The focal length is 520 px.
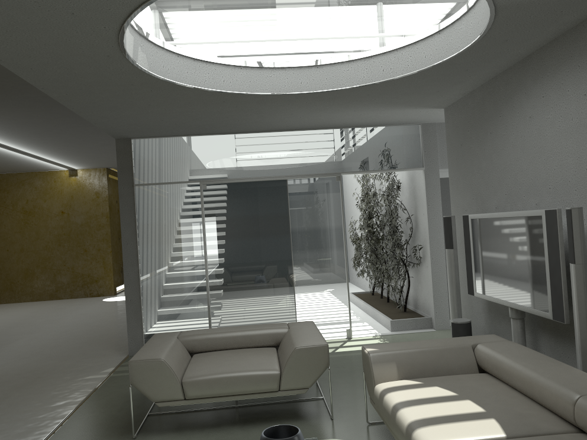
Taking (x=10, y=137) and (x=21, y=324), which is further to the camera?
(x=21, y=324)

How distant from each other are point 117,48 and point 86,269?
36.4ft

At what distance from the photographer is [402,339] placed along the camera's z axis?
6394mm

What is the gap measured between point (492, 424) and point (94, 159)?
1127 cm

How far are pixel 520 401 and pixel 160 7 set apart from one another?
3262 mm

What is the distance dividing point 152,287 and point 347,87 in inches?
138

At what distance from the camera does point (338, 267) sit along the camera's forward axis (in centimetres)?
668

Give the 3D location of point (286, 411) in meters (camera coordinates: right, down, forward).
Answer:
(-0.05, 1.53, 4.18)

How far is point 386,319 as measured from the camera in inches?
280

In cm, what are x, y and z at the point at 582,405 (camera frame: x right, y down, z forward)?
(134, 86, 242)

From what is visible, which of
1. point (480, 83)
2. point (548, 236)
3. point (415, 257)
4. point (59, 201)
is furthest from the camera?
point (59, 201)

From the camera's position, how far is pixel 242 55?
453 centimetres

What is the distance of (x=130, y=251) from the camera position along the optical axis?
6530 mm

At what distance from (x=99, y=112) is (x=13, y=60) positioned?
1.60 m

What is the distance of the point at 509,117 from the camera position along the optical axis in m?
4.53

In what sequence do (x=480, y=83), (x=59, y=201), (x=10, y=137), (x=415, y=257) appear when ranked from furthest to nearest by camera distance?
(x=59, y=201) → (x=10, y=137) → (x=415, y=257) → (x=480, y=83)

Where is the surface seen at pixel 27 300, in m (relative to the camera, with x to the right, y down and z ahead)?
(-6.73, 2.03, 13.31)

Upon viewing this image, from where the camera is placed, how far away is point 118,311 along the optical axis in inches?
412

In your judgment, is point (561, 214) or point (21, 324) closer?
point (561, 214)

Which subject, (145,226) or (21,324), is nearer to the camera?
(145,226)

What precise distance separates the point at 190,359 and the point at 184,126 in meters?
2.77

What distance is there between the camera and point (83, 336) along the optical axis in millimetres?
8020

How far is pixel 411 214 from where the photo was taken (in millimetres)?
7503
